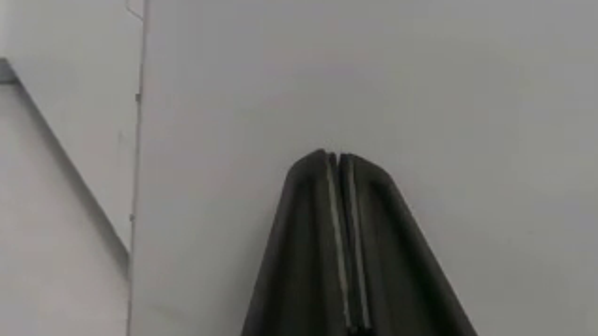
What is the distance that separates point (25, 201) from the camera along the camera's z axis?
1518 mm

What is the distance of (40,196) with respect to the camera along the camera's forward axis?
1.561 metres

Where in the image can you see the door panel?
(595,192)

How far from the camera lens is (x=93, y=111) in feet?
4.296

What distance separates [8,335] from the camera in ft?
3.559

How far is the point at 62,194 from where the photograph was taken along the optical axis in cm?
159.7

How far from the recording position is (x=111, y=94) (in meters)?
1.198

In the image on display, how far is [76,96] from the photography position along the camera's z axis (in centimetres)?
141.1

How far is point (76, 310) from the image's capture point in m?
1.183
